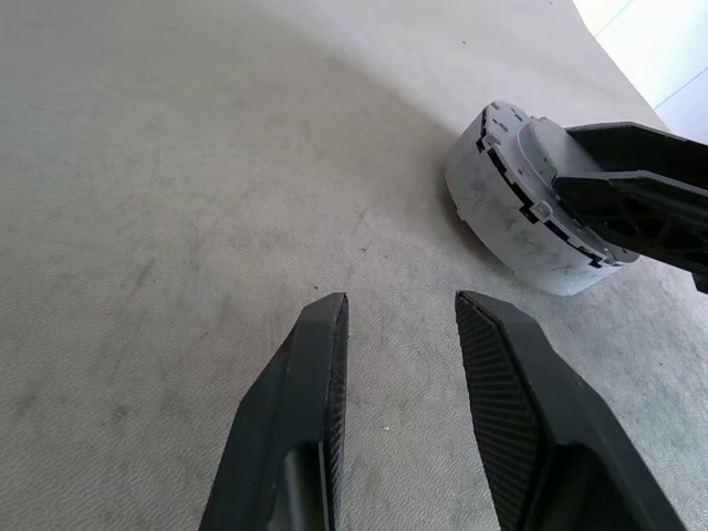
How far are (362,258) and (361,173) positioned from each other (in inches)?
1.75

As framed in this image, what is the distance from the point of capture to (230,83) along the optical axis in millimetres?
169

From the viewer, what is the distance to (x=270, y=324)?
0.122 m

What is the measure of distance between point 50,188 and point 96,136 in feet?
0.076

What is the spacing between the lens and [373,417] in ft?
0.396

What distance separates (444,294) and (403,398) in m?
0.050

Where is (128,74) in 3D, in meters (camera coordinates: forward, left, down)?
(0.148, 0.077, -0.066)

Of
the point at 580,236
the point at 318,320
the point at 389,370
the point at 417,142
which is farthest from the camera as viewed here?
the point at 417,142

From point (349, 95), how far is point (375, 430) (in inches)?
6.13

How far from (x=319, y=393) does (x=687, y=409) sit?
204 mm

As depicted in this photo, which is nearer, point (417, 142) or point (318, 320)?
point (318, 320)

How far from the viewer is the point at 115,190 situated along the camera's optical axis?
12.4 cm

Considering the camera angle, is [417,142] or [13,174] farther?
[417,142]

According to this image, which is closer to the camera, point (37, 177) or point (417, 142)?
point (37, 177)

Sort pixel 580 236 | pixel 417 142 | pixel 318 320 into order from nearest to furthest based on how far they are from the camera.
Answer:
pixel 318 320, pixel 580 236, pixel 417 142

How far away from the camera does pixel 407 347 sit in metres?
0.141

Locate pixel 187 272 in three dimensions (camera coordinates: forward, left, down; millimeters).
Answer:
(121, 46, 1)

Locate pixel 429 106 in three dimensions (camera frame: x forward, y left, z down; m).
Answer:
(0.247, -0.043, -0.091)

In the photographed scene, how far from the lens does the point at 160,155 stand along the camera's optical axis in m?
0.136

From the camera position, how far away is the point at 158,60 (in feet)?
0.518

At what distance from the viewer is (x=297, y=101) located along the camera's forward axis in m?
0.185

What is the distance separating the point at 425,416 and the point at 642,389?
121 mm

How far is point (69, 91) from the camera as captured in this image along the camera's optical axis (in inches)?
5.30
